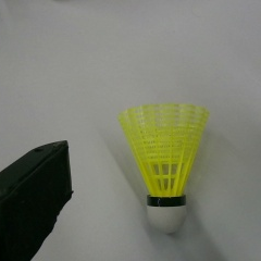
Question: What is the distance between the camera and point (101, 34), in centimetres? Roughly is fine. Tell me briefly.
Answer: The estimated depth of point (101, 34) from the camera is 26 centimetres.

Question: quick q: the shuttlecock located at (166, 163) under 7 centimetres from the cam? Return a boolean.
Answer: False

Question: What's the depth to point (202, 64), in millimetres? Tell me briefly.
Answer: Relative to the camera, point (202, 64) sits at a depth of 221 millimetres.

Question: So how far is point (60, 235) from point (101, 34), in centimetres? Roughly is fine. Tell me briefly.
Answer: The direct distance between point (60, 235) and point (101, 34) works out to 20 centimetres.

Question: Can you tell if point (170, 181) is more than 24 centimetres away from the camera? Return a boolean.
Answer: False

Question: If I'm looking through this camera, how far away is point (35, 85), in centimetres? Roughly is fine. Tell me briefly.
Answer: Measured from the camera, point (35, 85) is 24 centimetres away.

